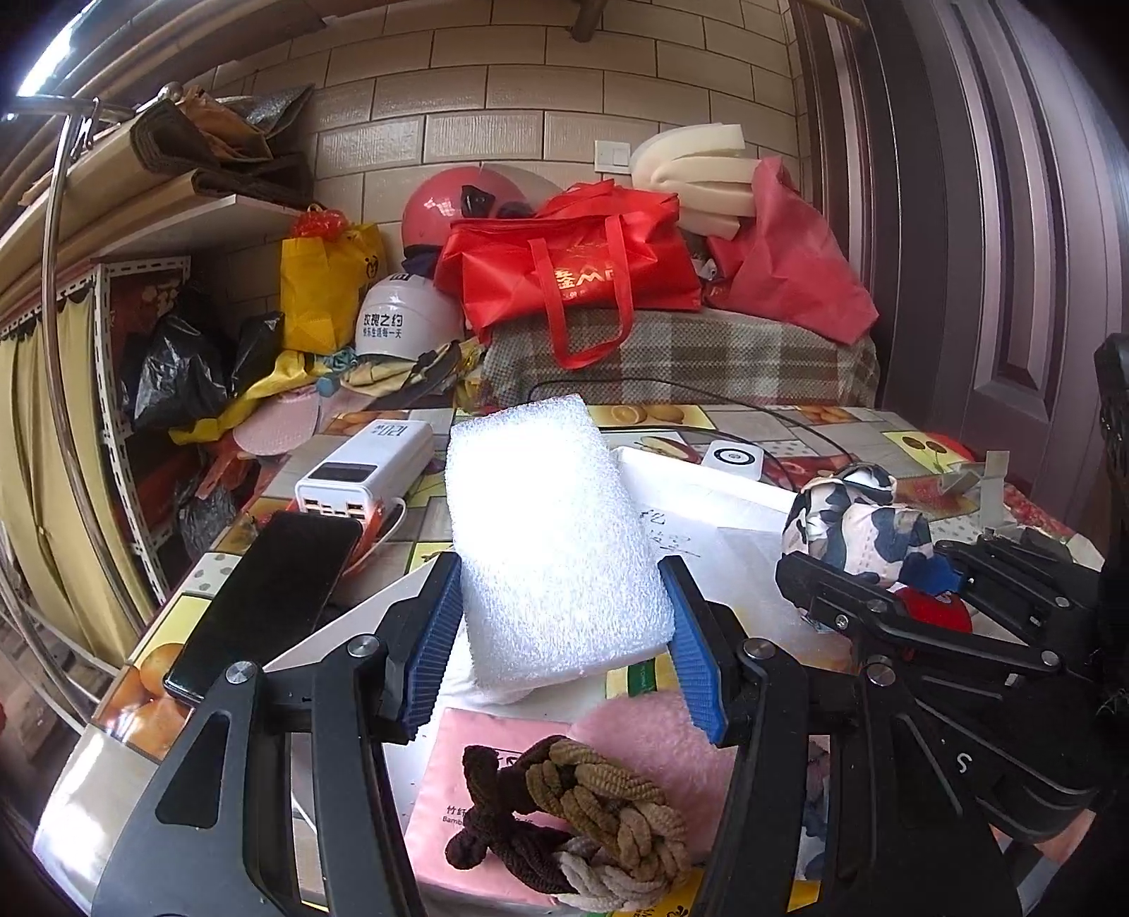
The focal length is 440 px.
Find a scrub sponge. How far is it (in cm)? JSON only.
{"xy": [562, 587], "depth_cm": 10.9}
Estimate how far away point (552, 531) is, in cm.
12.0
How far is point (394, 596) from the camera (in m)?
0.176
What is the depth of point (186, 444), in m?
0.701
